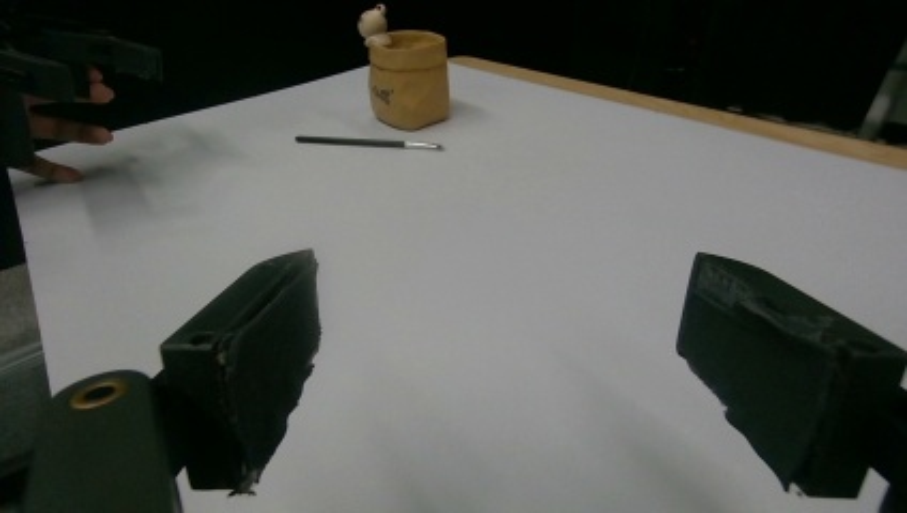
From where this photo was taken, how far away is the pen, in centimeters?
In this image, the depth of the pen is roughly 42.5cm.
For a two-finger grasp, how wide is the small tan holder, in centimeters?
A grasp on the small tan holder requires a jaw opening of about 7.3cm.
